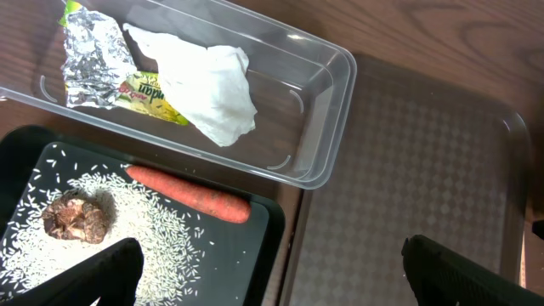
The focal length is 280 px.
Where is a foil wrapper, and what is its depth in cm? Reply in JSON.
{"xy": [99, 66], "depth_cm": 28.2}
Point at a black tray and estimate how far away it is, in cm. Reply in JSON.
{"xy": [235, 269], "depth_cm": 30.4}
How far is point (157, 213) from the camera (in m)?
0.295
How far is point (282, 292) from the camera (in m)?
0.308
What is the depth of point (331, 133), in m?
0.244
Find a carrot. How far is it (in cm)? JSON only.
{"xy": [216, 203], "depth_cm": 28.3}
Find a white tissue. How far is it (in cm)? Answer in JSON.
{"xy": [205, 86], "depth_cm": 29.0}
